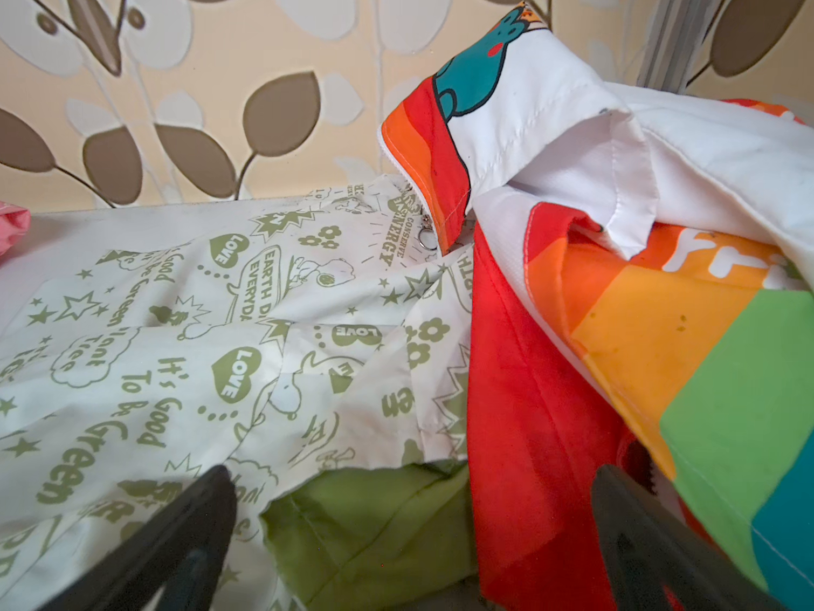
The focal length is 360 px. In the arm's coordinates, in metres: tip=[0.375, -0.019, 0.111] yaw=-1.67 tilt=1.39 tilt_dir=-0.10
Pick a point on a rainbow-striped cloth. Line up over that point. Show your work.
Rainbow-striped cloth: at (724, 367)
Going straight down, the gripper lands at: (409, 568)
Offset right in the picture: about 0.097 m
Offset up in the picture: about 0.027 m
Picture right, in the arm's axes = (cos(yaw), sin(yaw)) = (cos(-1.67), sin(-1.67)) = (-0.099, -0.995)
Picture up, in the arm's axes = (-sin(yaw), cos(yaw)) = (0.995, -0.099)
Move = offset right * picture right + offset up * picture up = 0.097 * (-0.099, -0.995) + 0.027 * (0.995, -0.099) = (0.017, -0.099) m
Goal = tip + move = (0.375, -0.019) + (0.017, -0.099) = (0.392, -0.118) m
Length of the move = sqrt(0.017^2 + (-0.099)^2) = 0.100 m
Lined up before moving (within 0.02 m)? 0.100 >= 0.02, so no
